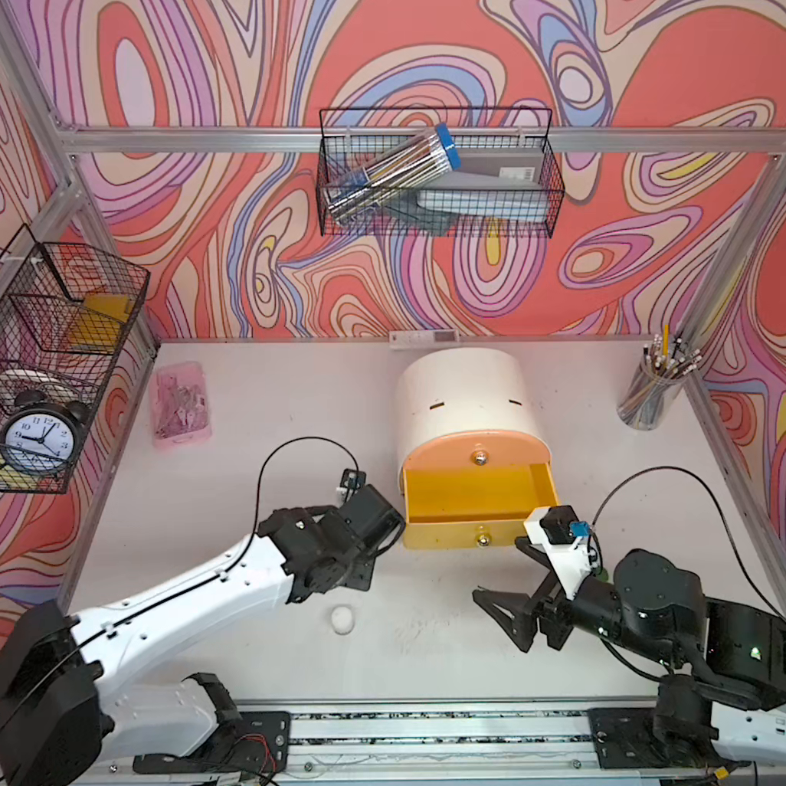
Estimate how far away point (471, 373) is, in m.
0.892
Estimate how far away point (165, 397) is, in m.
1.116
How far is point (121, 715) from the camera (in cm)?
49.8
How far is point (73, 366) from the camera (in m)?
0.938
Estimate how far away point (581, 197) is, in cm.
101.9
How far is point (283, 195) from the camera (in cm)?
100.9
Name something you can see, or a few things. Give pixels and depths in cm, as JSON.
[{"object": "pink plastic tray", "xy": [181, 417], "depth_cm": 107.3}, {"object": "yellow object in basket", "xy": [98, 324], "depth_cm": 79.6}, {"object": "clear cup of brushes", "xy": [653, 390], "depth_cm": 100.4}, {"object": "tube of pencils blue cap", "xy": [371, 184], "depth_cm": 81.0}, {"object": "small white display device", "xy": [397, 340], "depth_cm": 121.4}, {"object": "white box in basket", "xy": [485, 184], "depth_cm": 90.1}]
